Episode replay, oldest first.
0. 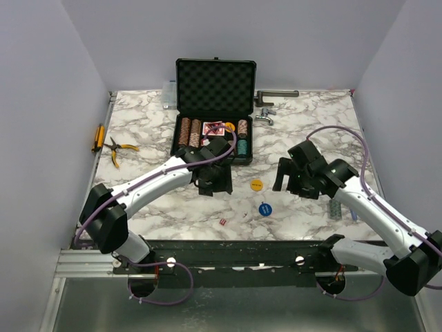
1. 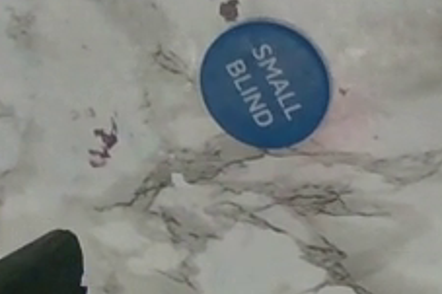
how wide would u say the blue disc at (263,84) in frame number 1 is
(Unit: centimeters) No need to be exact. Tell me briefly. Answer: My estimate is 5 cm.
